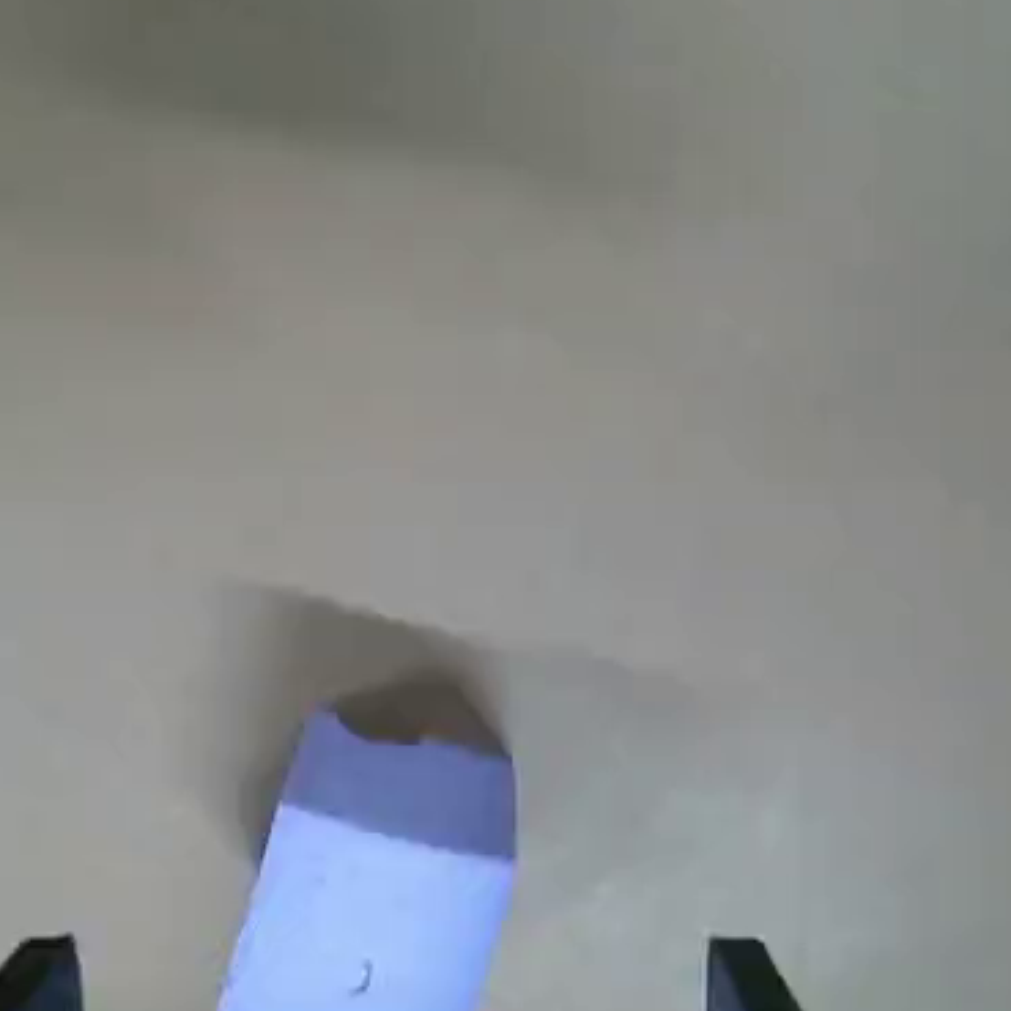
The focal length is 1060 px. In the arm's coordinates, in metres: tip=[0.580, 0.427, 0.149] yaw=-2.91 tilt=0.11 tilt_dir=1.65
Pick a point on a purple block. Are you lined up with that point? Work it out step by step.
Purple block: at (382, 891)
Going straight down, the gripper lands at: (440, 655)
Error right in the picture ~ -0.010 m
Error up in the picture ~ -0.031 m
Picture right, in the arm's axes = (cos(yaw), sin(yaw)) = (cos(-2.91), sin(-2.91)) = (-0.973, -0.230)
Picture up, in the arm's axes = (-sin(yaw), cos(yaw)) = (0.230, -0.973)
Move = error right * picture right + error up * picture up = -0.010 * (-0.973, -0.230) + (-0.031) * (0.230, -0.973) = (0.003, 0.032) m
New position = tip + move = (0.580, 0.427) + (0.003, 0.032) = (0.583, 0.459) m
Length of the move = sqrt(0.003**2 + 0.032**2) = 0.032 m
Lined up (within 0.02 m)? 0.032 >= 0.02, so no
